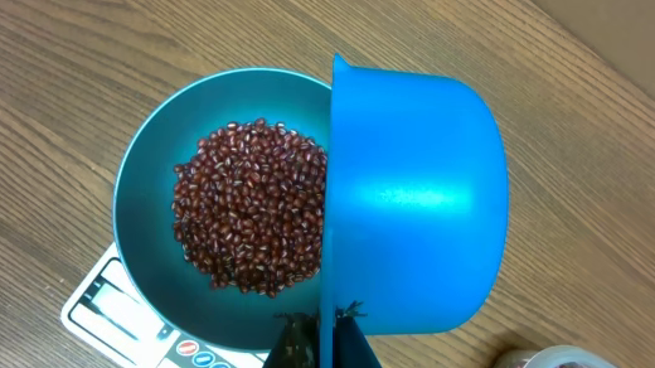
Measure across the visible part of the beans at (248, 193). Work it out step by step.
Physical size ≈ 11.9 cm
Endpoints: (243, 292), (252, 122)
Size in pixels = √((252 - 243)² + (292 - 122)²) = 170 px
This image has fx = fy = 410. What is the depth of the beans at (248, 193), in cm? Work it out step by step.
Distance = focal length · physical size / size in pixels = 410 · 11.9 / 170 = 28.7 cm
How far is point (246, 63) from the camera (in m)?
0.349
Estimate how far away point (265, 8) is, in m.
0.357
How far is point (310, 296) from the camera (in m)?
0.282
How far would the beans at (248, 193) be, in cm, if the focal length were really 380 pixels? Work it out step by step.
Distance = focal length · physical size / size in pixels = 380 · 11.9 / 170 = 26.6 cm
